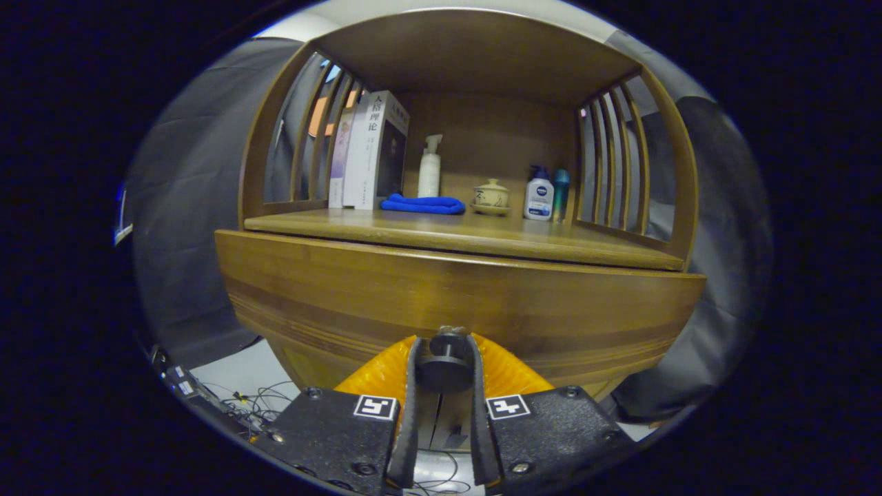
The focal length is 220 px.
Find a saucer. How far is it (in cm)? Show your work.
Pixel: (492, 211)
Endpoints: (473, 208), (508, 212)
Span in pixels = sqrt((508 - 473)^2 + (212 - 208)^2) = 35 px
Physical span: about 7.0 cm
Depth = focal length * physical span / span in pixels = 220 * 7.0 / 35 = 44.0 cm
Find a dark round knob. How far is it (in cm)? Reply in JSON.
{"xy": [446, 364], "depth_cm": 10.5}
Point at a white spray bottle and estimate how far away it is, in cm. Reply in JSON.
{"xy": [430, 167], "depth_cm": 44.2}
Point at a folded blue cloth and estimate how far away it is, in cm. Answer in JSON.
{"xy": [424, 204], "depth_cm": 35.9}
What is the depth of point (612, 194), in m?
0.31
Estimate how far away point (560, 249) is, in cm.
15.0
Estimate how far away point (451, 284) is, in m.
0.14
